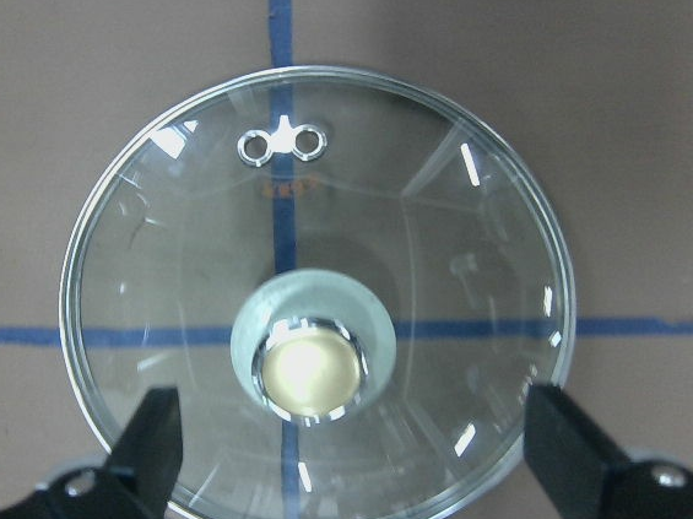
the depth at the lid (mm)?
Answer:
213
